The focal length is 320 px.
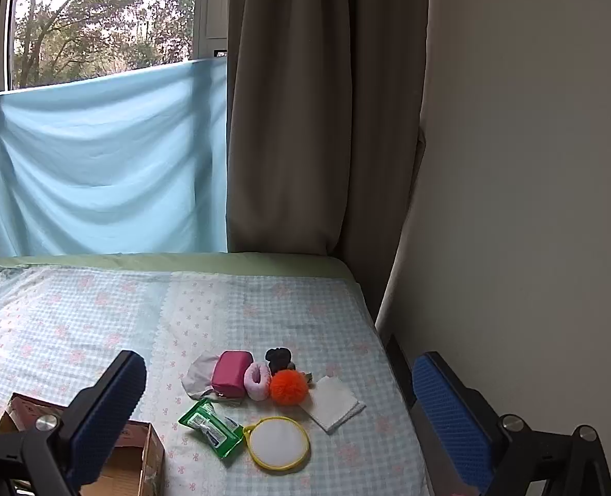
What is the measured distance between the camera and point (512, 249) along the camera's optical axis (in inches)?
20.38

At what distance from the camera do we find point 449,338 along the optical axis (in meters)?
0.706

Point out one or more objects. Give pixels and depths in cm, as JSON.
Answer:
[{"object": "pink pouch", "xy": [231, 373], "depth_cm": 57.9}, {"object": "pink-white scrunchie", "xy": [259, 381], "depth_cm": 58.7}, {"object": "black scrunchie", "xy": [279, 359], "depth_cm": 62.4}, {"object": "wall", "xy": [535, 171], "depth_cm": 44.8}, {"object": "empty cardboard box", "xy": [122, 470], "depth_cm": 38.5}, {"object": "green packet", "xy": [210, 427], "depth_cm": 47.4}]

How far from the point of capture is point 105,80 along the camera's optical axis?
840 mm

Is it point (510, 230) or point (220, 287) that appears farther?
point (220, 287)

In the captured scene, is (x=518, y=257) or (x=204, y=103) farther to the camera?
(x=204, y=103)

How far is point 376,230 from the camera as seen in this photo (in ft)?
3.284

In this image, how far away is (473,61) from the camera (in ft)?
1.849

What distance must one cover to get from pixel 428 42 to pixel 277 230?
76.4cm

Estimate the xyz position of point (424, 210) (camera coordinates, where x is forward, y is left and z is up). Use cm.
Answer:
(85.2, -33.8, 10.9)

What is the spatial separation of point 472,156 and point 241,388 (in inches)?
27.43

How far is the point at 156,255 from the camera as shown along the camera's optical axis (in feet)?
3.163

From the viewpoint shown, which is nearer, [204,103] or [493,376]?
[493,376]

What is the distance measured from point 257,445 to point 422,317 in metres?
0.574

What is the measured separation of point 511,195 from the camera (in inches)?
20.36

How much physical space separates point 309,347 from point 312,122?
57.3 cm

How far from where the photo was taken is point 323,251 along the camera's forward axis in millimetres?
1060

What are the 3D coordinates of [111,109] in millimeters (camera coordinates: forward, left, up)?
(897, 675, 508)
